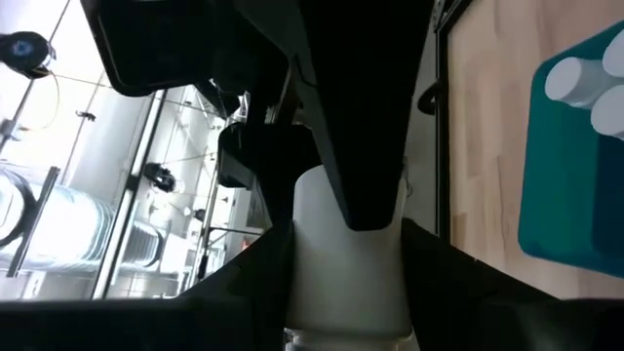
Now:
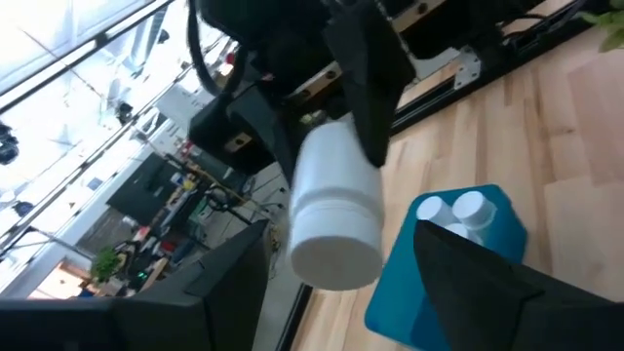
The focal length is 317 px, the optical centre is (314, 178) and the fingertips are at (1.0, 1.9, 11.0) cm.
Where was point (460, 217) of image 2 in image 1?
[620, 75]
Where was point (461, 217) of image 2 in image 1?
[621, 74]
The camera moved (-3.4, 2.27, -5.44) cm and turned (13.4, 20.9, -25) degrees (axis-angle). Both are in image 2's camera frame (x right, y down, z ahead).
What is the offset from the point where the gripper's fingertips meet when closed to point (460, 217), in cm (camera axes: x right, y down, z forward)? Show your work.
Same point in image 1: (620, 75)
Lens distortion: small
Without the rotation = (620, 75) rotated by (-13.4, -20.9, 25) degrees = (447, 250)
Disparity in y = 250 − 217 = 33 px
Pixels from centre = 250 − 178 = 72 px
Depth = (focal length × move down − pixels from centre × move ahead) / disparity = (317 × 2.27 − 72 × (-5.44)) / 33 = (719.59 − (-391.68)) / 33 = 1111.27 / 33 = 33.7 cm
Right of the camera = (x − centre x) × depth / focal length = (460 − 314) × 33.7 / 317 = 15.5 cm
Down from the camera = (y − centre y) × depth / focal length = (217 − 178) × 33.7 / 317 = 4.1 cm
From the fingertips = (right, down, depth) − fingertips = (15.5, 4.1, 33.7) − (1.0, 1.9, 11.0) = (14.5, 2.2, 22.7) cm
Between the fingers? no
